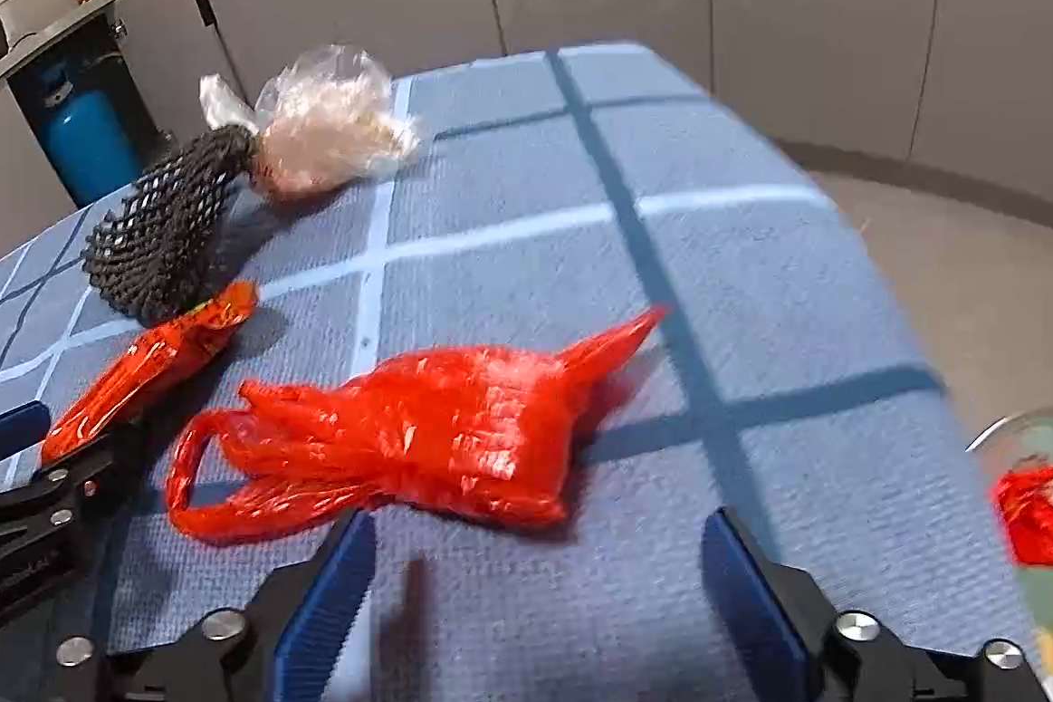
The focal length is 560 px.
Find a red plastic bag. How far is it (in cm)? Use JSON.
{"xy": [461, 429], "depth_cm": 14.0}
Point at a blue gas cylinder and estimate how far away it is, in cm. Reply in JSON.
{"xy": [83, 139], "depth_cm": 123.8}
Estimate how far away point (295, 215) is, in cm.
26.7
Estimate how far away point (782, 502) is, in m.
0.13
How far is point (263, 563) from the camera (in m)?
0.15
